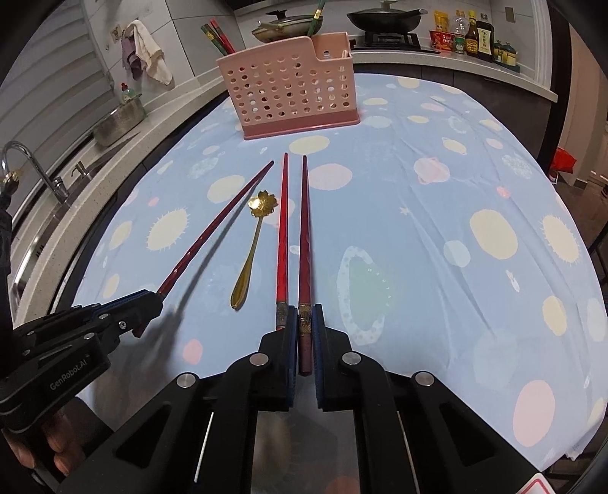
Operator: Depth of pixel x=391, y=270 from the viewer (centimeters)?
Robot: 15.8 cm.
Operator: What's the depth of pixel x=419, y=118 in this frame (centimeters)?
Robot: 28.8 cm.
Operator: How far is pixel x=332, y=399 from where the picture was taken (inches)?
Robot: 2.5 in.
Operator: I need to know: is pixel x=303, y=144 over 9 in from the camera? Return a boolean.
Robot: True
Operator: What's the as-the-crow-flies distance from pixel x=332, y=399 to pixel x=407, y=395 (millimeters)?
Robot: 25 mm.
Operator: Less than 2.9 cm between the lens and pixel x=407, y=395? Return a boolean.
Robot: False
